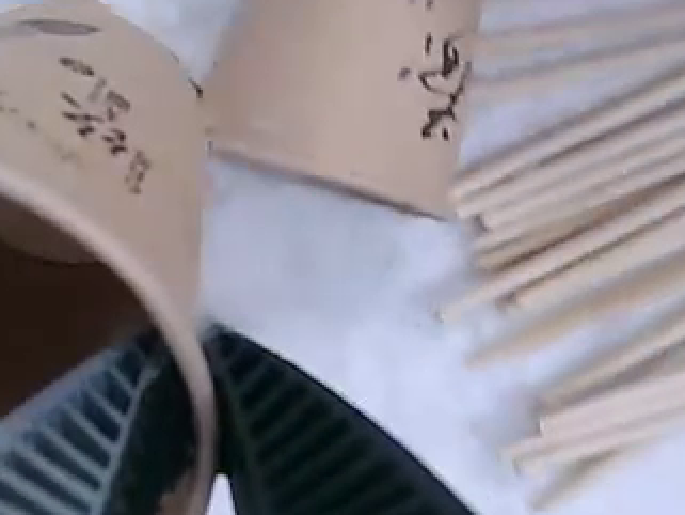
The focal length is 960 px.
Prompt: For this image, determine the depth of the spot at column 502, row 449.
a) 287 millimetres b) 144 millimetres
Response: a)

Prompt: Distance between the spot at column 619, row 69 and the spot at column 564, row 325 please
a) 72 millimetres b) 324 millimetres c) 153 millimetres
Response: a)

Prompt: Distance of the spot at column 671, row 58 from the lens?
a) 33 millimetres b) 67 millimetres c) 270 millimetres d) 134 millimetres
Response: c)

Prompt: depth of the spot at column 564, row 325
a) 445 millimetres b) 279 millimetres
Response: b)

